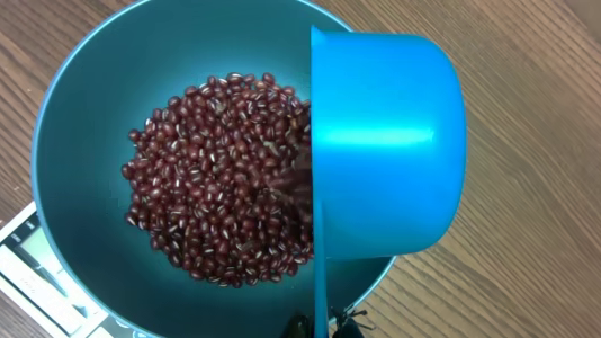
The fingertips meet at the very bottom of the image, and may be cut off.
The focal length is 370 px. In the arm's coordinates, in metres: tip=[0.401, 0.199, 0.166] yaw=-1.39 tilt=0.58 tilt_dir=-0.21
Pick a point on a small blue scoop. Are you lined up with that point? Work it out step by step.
Small blue scoop: at (386, 108)
Where the gripper would land: (283, 281)
Offset right in the image ~ 0.013 m
Offset up in the image ~ 0.060 m
Image right, in the arm's axes = (cos(yaw), sin(yaw)) = (cos(-1.39), sin(-1.39)) = (0.180, -0.984)
Image up, in the arm's axes = (-sin(yaw), cos(yaw)) = (0.984, 0.180)
Move = offset right * image right + offset up * image up = 0.013 * (0.180, -0.984) + 0.060 * (0.984, 0.180) = (0.061, -0.002) m
Goal = tip + move = (0.401, 0.199) + (0.061, -0.002) = (0.462, 0.197) m
Length of the move = sqrt(0.061**2 + (-0.002)**2) = 0.061 m
Lined up (within 0.02 m)? 0.061 >= 0.02, so no
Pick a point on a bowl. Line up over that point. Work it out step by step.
Bowl: at (171, 41)
Where the gripper would land: (283, 281)
Offset right in the image ~ -0.062 m
Offset up in the image ~ 0.125 m
Image right, in the arm's axes = (cos(yaw), sin(yaw)) = (cos(-1.39), sin(-1.39)) = (0.180, -0.984)
Image up, in the arm's axes = (-sin(yaw), cos(yaw)) = (0.984, 0.180)
Move = offset right * image right + offset up * image up = -0.062 * (0.180, -0.984) + 0.125 * (0.984, 0.180) = (0.112, 0.084) m
Goal = tip + move = (0.401, 0.199) + (0.112, 0.084) = (0.513, 0.283) m
Length of the move = sqrt(0.112**2 + 0.084**2) = 0.140 m
Lined up to begin with (within 0.02 m)? 0.140 >= 0.02, so no
